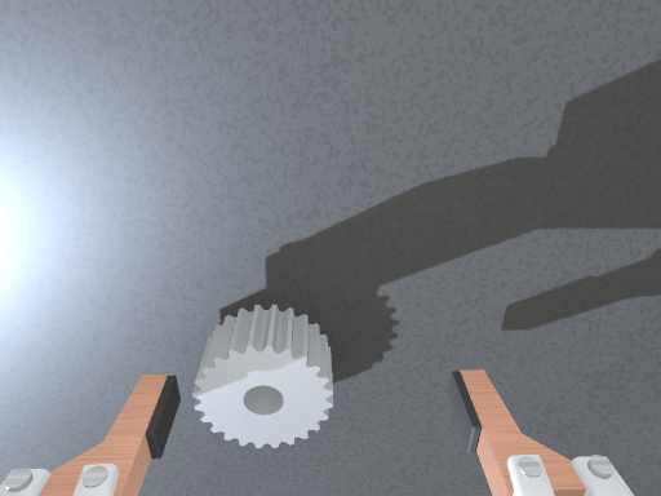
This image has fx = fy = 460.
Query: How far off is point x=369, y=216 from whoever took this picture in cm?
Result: 12.0 cm.
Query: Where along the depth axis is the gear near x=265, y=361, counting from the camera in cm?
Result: 11.8 cm.
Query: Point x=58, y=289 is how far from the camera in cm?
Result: 12.7 cm.
